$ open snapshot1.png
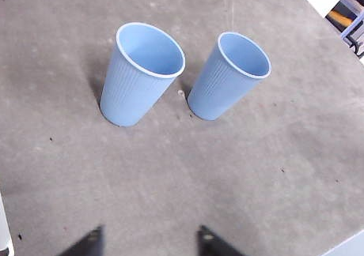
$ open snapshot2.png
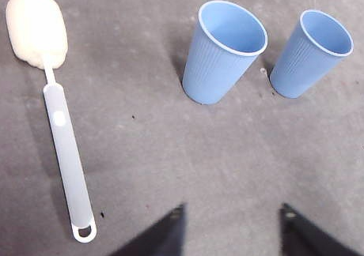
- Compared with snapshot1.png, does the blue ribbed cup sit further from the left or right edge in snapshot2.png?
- left
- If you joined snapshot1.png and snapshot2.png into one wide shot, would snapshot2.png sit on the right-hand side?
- no
